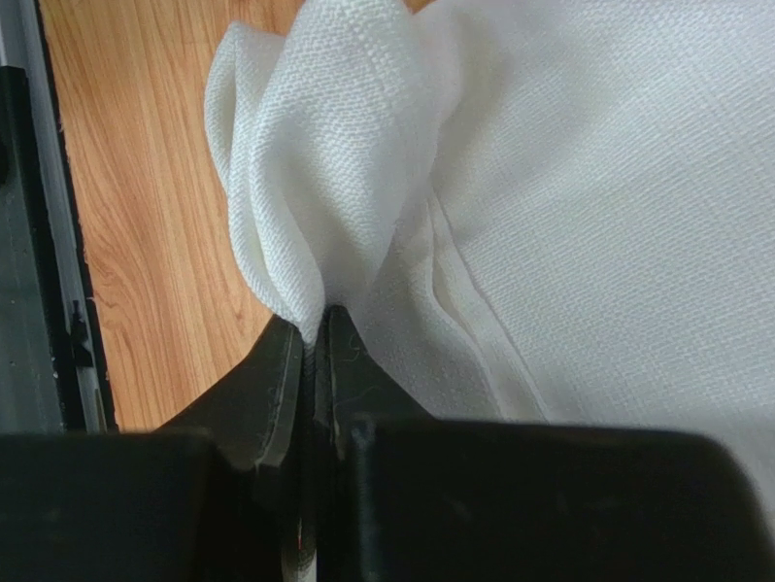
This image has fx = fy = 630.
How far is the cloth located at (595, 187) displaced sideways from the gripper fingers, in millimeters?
55 mm right

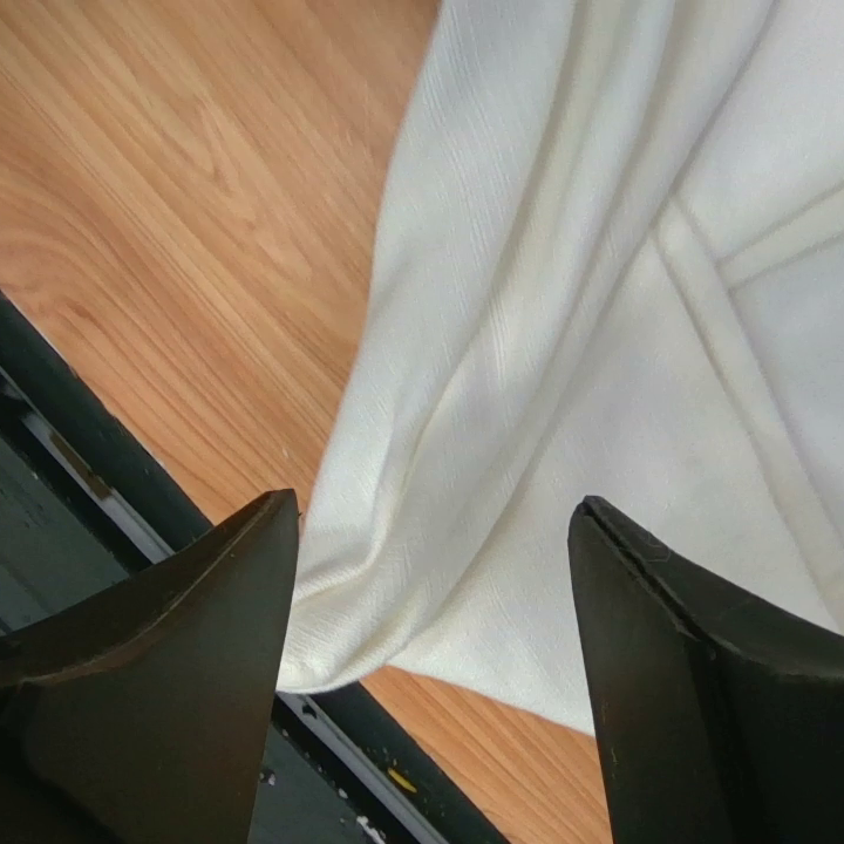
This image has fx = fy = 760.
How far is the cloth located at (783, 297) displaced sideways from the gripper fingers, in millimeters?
80 mm right

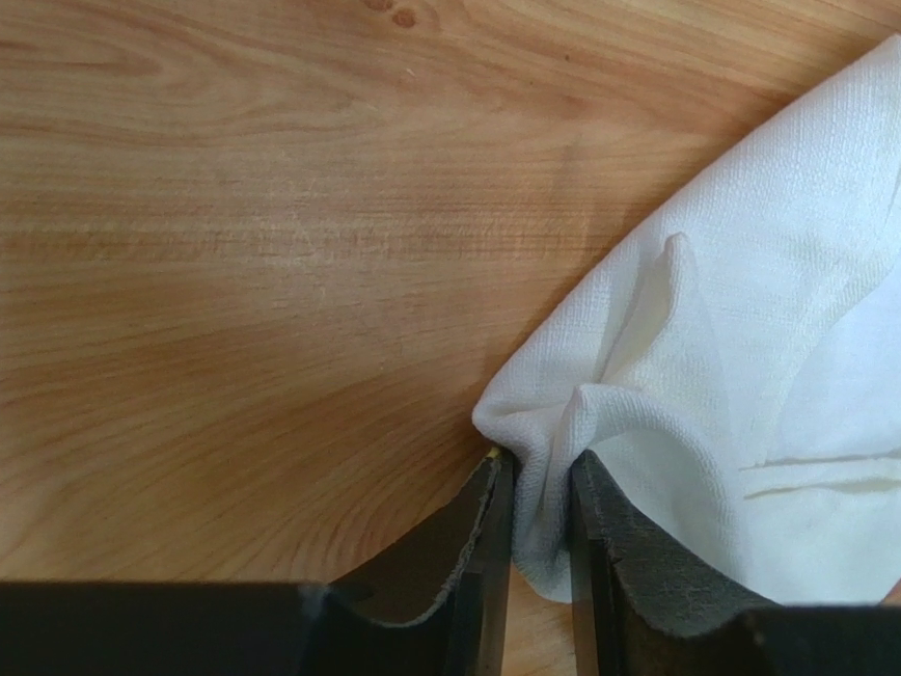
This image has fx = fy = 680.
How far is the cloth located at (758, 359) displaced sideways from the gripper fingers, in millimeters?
65 mm right

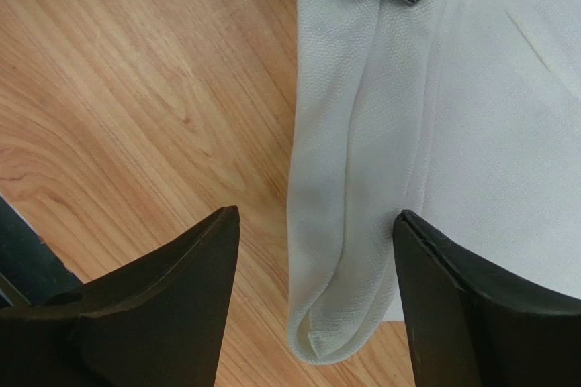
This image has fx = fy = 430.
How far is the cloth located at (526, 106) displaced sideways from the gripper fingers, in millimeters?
86 mm right

